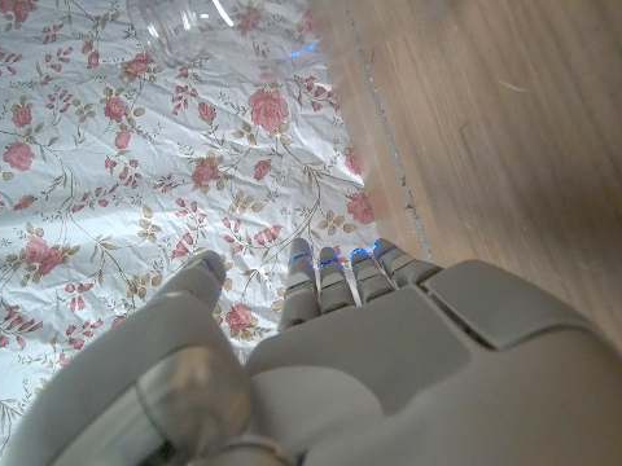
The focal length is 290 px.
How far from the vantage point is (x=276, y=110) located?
605 mm

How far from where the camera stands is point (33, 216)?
63.6 cm

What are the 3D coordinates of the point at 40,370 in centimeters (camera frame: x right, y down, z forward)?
(-49.7, 23.5, 56.1)

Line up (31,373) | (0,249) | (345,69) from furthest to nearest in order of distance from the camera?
(0,249) > (31,373) > (345,69)

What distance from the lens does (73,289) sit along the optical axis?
0.588m

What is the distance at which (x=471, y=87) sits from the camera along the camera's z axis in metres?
0.141

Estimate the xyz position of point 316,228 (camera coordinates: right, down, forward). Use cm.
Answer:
(1.3, -0.7, 55.3)

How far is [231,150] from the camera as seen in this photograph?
24.19 inches

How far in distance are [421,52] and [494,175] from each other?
0.089m

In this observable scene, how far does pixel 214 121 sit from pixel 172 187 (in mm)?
151

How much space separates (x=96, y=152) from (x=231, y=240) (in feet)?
1.147

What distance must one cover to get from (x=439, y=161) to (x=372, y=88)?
0.487 feet

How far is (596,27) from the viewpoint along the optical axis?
3.03 inches

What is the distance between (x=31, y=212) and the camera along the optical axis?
0.638 meters

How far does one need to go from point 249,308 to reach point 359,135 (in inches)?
13.36

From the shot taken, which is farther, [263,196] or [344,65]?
[263,196]

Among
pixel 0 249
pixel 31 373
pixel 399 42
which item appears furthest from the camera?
pixel 0 249

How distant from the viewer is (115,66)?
662mm

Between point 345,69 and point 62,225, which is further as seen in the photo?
point 62,225

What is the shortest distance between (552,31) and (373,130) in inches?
10.62

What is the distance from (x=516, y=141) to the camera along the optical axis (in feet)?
0.392

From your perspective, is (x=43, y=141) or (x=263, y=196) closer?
(x=263, y=196)

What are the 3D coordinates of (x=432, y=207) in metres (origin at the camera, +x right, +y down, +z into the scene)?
(0.102, -0.019, 0.237)
